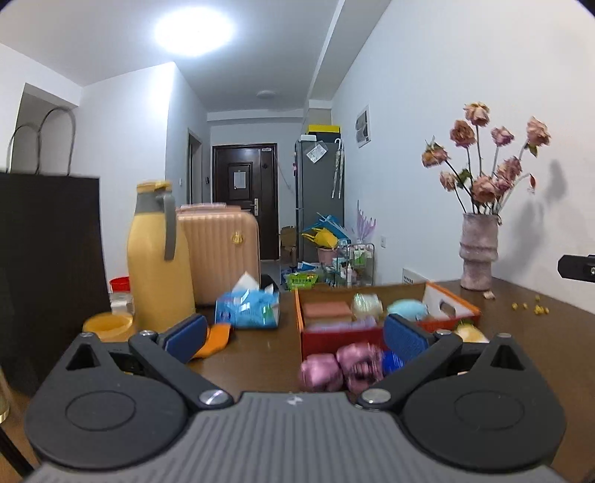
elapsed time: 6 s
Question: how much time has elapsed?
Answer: 6 s

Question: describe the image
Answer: A gripper's view across a brown table holding a shallow red box of items, a yellow jug and a vase of flowers, with a room and a dark door behind.

Question: Figure out whether the yellow jug at <158, 256> or the orange cardboard box at <336, 339> is nearer the camera. Tell me briefly.
Answer: The orange cardboard box, I think.

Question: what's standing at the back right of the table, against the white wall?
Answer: a vase of dried-looking pink flowers

Question: Of the terracotta sponge block at <326, 310> and the spot at <161, 203>, which lies nearer to the camera? Tell me briefly.
Answer: The spot at <161, 203> is nearer.

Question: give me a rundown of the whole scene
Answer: The camera looks over a cluttered brown tabletop in a white-walled home, with black and grey gripper parts along the bottom edge. On the table are a yellow jug, a blue pack, a shallow red box with things in it, shiny pink wrapped items and a flower vase. Behind it are a beige suitcase, a tall grey fridge-like unit and a dark door.

